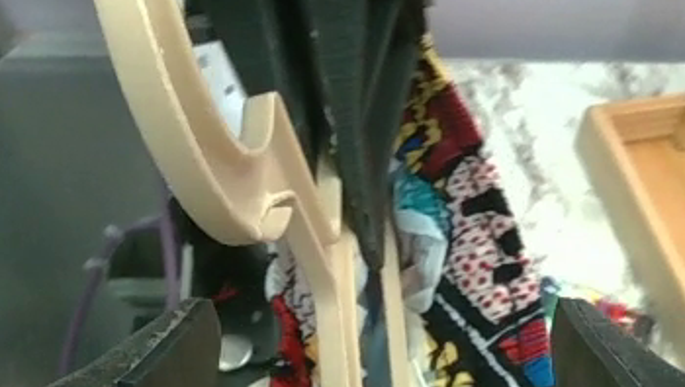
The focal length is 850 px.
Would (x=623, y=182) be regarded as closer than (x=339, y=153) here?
No

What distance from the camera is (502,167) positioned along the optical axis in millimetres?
796

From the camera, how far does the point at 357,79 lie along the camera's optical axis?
0.22 metres

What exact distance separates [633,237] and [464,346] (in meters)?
0.47

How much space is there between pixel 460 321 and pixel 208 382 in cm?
17.9

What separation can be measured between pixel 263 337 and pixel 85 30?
0.40 meters

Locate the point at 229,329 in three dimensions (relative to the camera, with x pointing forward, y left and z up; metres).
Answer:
(0.684, 0.087, -0.108)

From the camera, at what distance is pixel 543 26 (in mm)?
898

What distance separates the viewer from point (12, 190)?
0.77 metres

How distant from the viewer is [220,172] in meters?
0.13

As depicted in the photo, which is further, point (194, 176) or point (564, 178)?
point (564, 178)

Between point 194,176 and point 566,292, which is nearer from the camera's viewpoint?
point 194,176

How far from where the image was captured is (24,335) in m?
0.68

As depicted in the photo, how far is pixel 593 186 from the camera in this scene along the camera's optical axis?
2.565 ft

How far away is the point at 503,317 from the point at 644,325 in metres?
0.43

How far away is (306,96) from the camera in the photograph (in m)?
0.22

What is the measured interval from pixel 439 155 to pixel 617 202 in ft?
1.57

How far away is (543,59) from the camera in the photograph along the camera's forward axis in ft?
3.08

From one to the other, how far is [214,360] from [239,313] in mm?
561

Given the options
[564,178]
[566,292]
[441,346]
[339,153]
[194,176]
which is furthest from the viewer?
[564,178]

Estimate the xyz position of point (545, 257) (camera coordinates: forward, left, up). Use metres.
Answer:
(0.734, -0.179, -0.056)

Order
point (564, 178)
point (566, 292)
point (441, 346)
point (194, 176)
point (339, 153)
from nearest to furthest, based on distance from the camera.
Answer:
point (194, 176) < point (339, 153) < point (441, 346) < point (566, 292) < point (564, 178)

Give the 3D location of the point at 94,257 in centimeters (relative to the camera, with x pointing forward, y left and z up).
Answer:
(72.6, 20.4, -5.3)
